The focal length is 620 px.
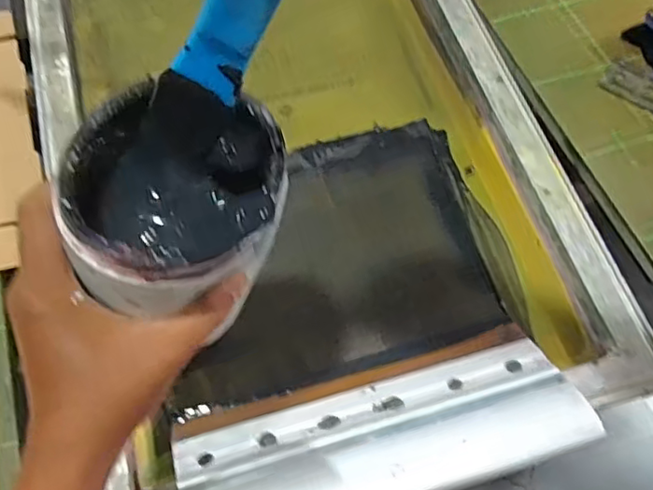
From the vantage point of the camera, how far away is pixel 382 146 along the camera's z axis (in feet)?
2.03

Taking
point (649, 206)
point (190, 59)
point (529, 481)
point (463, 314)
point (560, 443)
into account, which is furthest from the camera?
point (529, 481)

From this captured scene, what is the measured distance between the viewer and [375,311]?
0.55 m

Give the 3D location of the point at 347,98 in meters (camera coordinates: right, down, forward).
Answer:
(0.021, -0.154, 0.645)

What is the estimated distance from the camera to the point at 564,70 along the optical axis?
685 mm

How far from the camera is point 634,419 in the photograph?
4.642 ft

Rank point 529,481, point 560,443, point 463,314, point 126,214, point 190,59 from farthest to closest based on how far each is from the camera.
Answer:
point 529,481
point 463,314
point 560,443
point 126,214
point 190,59

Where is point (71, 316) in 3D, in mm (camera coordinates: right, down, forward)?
(-116, 32, 273)

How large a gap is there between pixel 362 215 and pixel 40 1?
0.42 meters

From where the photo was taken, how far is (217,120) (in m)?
0.28

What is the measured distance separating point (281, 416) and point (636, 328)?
302 mm

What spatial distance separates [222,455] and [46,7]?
497 mm

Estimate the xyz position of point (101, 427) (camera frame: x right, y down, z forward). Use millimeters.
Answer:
(-104, 84, 280)

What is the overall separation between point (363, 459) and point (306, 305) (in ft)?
0.46

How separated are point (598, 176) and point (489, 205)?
0.13 metres

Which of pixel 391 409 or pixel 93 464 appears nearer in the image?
pixel 93 464

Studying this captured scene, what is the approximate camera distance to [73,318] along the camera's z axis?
10.77 inches

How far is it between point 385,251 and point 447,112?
0.17 m

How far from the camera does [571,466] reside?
1.39 m

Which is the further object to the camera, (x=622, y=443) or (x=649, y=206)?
(x=622, y=443)

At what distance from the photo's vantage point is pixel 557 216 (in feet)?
1.88

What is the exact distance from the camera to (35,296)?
0.27 metres

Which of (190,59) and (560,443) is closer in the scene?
(190,59)
